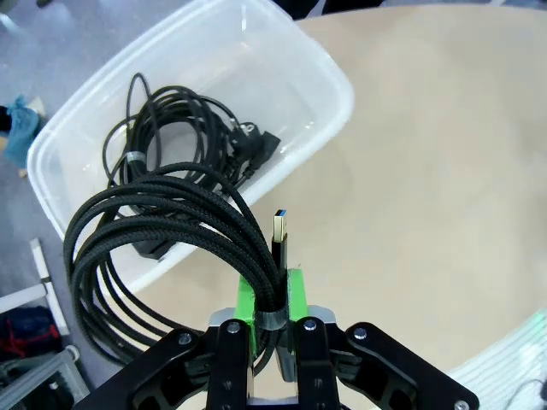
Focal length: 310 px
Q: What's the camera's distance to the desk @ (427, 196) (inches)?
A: 15.9 in
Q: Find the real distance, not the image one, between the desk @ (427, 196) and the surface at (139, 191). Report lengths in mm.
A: 393 mm
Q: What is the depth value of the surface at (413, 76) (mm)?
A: 402 mm
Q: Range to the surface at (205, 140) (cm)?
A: 35.7 cm
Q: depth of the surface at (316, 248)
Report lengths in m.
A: 0.399 m
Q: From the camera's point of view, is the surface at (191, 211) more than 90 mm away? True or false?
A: True
